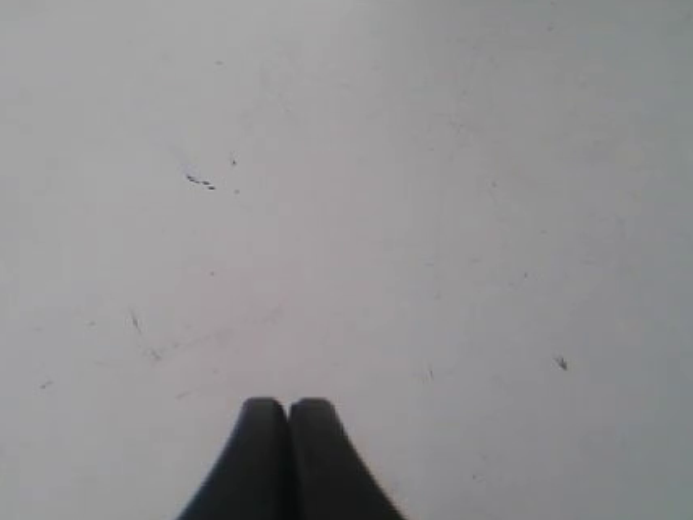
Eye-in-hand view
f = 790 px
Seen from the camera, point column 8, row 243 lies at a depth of 286 millimetres.
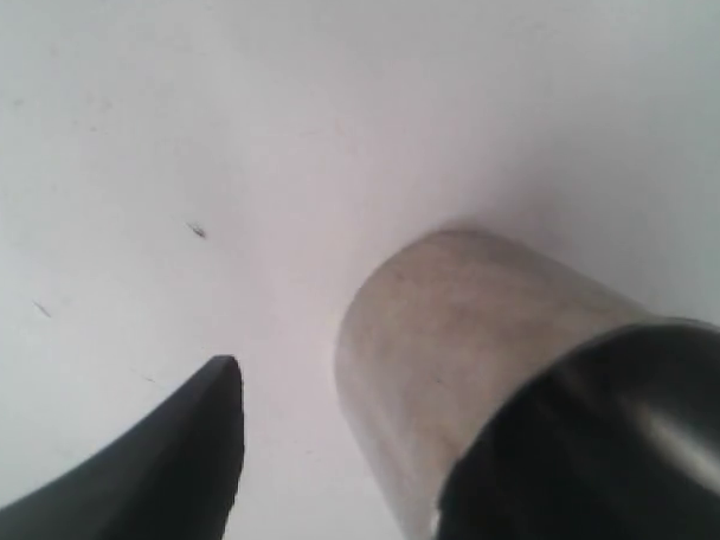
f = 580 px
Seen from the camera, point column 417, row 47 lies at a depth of 153 millimetres.
